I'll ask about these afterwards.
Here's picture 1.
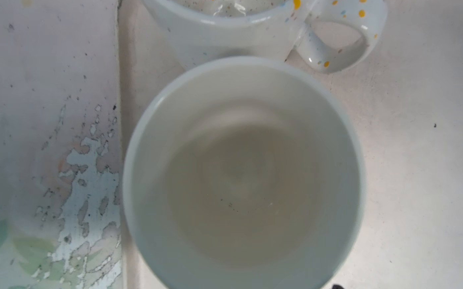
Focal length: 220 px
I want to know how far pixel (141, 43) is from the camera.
About 18.6 cm.

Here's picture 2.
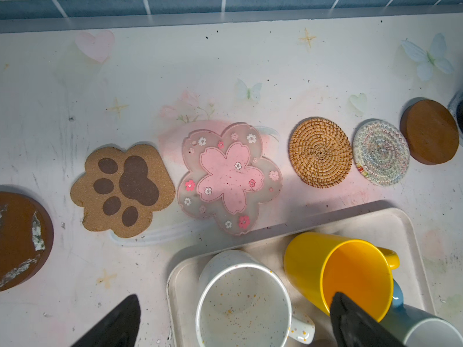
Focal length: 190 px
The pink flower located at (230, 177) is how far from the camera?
About 28.7 cm.

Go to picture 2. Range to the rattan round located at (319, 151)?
About 31.0 cm.

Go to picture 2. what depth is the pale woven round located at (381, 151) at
About 32.4 cm.

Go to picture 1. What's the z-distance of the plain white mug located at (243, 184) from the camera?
About 16.5 cm.

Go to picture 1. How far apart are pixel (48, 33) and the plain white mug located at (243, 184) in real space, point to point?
About 18.2 cm.

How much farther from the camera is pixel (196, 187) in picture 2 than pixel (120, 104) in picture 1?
9.5 cm.

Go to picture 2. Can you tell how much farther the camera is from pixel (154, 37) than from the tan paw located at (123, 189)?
About 4.4 cm.

